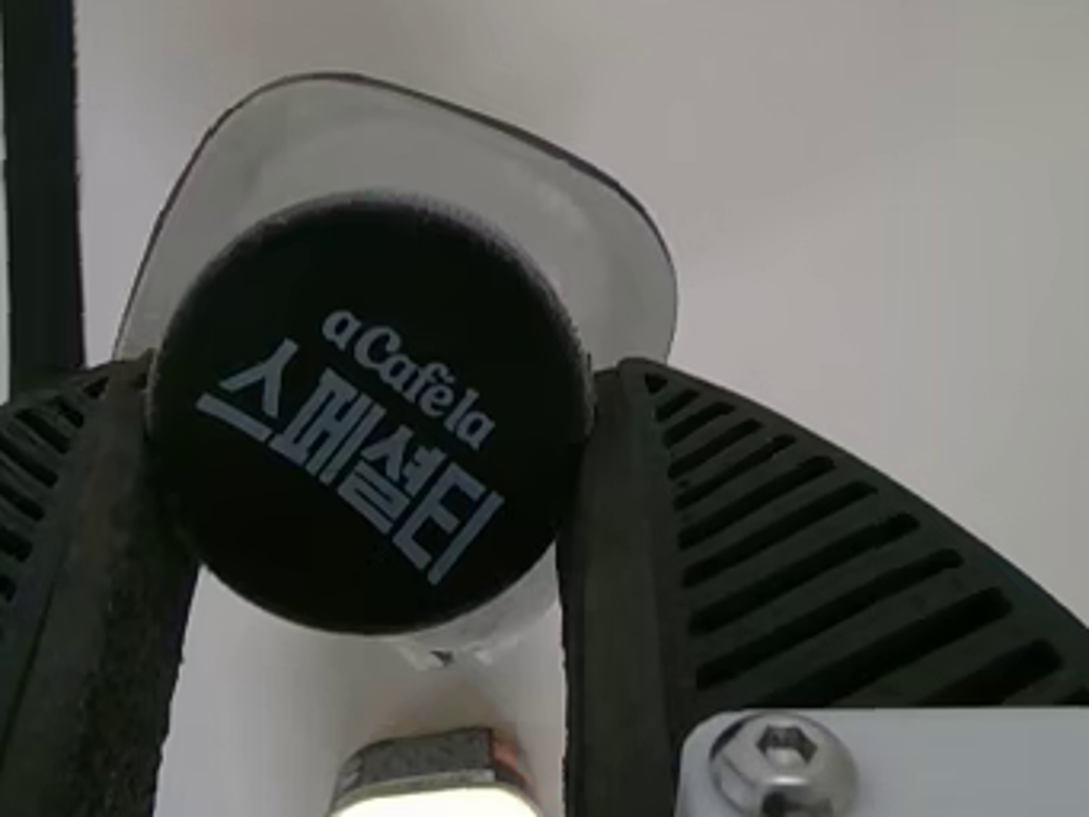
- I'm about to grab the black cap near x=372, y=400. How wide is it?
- 1.4 in
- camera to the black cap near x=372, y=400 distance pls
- 4.1 in
